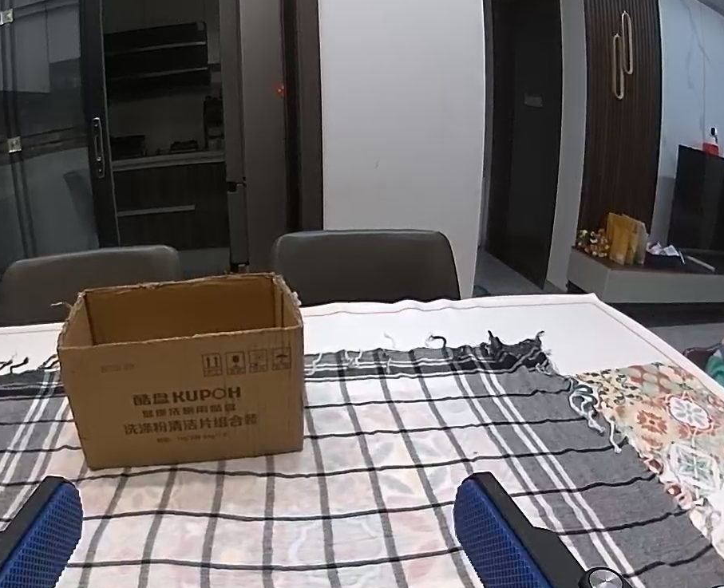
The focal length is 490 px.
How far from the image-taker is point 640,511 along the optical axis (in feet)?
1.382

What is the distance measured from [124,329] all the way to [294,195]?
1.313 m

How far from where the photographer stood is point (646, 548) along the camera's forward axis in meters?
0.375

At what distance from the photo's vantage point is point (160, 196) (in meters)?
3.287

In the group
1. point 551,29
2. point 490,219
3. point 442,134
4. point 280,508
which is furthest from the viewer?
point 490,219

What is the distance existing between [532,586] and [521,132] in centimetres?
371.9

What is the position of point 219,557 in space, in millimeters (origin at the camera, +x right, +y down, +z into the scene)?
(-113, 220, 356)

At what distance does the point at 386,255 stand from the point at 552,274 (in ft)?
8.171

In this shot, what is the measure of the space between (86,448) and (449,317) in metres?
0.624

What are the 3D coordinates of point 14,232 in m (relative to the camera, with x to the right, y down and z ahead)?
(-1.279, -0.266, 1.504)

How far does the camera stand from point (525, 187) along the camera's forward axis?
3.401 meters

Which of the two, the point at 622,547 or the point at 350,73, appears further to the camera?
the point at 350,73

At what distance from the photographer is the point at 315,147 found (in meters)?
1.578

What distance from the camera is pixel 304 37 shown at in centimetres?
144.2

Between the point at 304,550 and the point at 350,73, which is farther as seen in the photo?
the point at 350,73

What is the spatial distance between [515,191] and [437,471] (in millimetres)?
3411

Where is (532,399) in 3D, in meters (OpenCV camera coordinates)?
(0.231, 0.132, 0.617)

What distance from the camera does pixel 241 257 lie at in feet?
6.280

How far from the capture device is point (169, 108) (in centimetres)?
341.2

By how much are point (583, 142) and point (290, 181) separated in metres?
1.914

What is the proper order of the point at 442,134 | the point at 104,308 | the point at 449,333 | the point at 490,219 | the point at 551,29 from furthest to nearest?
the point at 490,219
the point at 551,29
the point at 442,134
the point at 449,333
the point at 104,308

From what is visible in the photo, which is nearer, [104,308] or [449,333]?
[104,308]

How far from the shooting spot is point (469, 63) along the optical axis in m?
1.594
